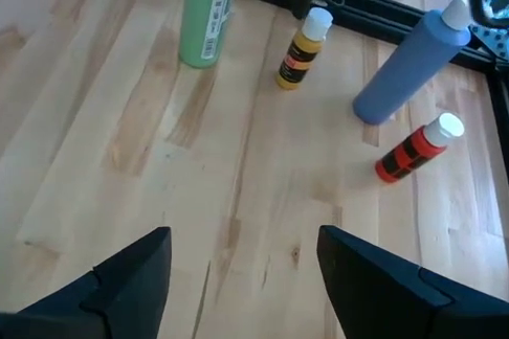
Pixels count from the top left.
Question: In the wrist camera image, does the white cap located at [444, 130] need to be moved right or left to be at the green bottle?
Answer: Left

Question: Answer right or left: where is the blue-grey cylinder relative to the green bottle in the photo?
Answer: Right

Question: Will the fingertips go beyond the white cap located at [444, 130] if the gripper is pushed forward 6.2 inches?
Answer: No

Question: If someone slid the green bottle over to the white cap located at [444, 130], would it travel up or down in the frame?
Answer: Down

Question: Would moving the gripper ahead by 20 inches leave its fingertips short of the green bottle?
Answer: No

